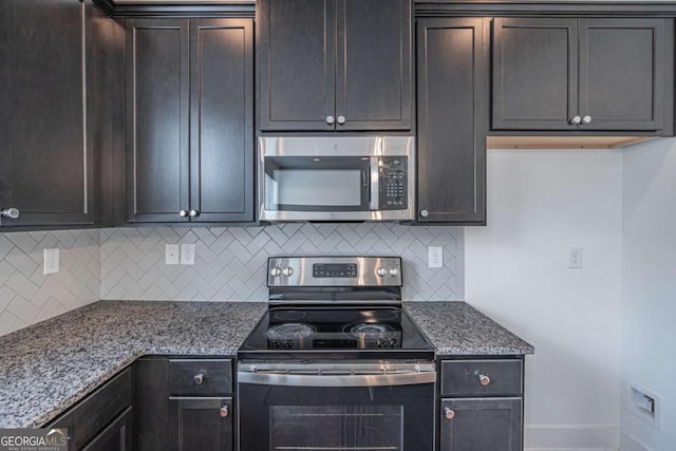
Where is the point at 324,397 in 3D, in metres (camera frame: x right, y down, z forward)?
(-0.05, 0.65, 1.27)

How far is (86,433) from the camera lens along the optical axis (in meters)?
1.01

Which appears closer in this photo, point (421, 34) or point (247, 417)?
point (247, 417)

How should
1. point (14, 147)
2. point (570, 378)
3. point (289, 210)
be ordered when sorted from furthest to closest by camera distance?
point (570, 378), point (289, 210), point (14, 147)

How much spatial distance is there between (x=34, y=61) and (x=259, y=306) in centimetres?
141

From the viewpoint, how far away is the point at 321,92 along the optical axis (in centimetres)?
158

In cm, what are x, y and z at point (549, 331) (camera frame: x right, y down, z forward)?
(127, 63, 200)

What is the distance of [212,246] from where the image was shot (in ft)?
6.49

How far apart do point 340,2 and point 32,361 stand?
189 cm

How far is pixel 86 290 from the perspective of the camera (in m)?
1.87

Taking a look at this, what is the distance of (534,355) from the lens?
6.56 feet

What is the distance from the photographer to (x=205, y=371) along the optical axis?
1289mm

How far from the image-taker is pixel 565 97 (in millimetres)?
1615

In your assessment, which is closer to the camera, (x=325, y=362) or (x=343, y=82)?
(x=325, y=362)

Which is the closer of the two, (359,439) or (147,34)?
(359,439)

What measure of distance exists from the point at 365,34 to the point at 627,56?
4.16 feet

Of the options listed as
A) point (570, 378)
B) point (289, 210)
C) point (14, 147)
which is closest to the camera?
point (14, 147)

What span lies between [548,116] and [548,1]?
0.54 metres

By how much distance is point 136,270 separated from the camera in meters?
1.98

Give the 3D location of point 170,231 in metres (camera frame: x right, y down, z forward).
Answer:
(-0.99, 0.04, 1.98)

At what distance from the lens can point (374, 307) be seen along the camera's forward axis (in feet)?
6.30

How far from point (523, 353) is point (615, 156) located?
1439mm

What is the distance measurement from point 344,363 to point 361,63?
1.33 meters
